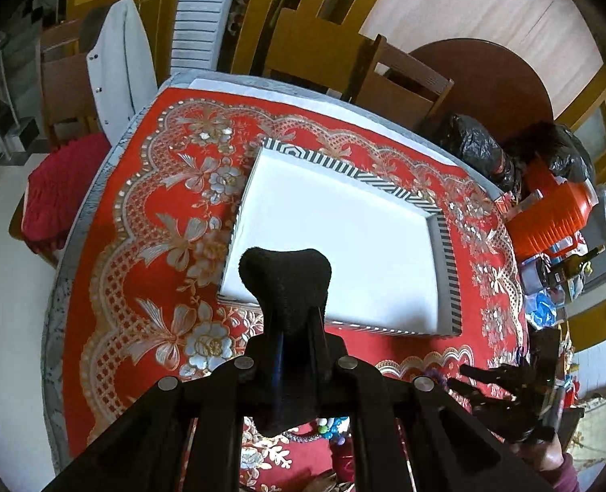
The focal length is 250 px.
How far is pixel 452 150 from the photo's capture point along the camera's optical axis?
78.0 centimetres

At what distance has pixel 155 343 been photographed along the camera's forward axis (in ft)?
0.649

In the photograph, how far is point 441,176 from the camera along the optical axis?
1.780 feet

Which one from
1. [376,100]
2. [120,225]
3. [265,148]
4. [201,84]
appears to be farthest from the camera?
[376,100]

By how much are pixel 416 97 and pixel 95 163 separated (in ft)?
4.042

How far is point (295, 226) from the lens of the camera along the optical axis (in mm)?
312

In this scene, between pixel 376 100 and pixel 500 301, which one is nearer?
pixel 500 301

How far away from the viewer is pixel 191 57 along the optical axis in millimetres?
723

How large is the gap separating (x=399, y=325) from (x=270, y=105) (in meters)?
0.443

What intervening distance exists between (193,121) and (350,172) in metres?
0.268

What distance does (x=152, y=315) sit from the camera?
208 mm

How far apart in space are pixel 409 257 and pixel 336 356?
314mm

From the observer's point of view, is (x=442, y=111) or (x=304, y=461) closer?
(x=304, y=461)

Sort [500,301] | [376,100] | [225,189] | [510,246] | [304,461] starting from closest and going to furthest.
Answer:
[304,461] → [225,189] → [500,301] → [510,246] → [376,100]

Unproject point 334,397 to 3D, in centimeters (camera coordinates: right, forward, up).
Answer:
(1.1, 6.9, -4.9)

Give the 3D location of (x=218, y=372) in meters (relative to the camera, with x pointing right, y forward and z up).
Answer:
(-0.028, 0.072, -0.043)

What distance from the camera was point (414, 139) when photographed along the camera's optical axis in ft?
1.908

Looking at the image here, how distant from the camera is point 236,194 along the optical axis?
1.003ft

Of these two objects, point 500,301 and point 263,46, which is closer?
point 500,301

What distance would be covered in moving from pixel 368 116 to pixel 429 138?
523 mm

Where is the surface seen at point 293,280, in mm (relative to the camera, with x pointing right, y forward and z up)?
(-5, 121, -17)

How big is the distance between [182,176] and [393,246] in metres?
0.318

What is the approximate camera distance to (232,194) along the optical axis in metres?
0.303
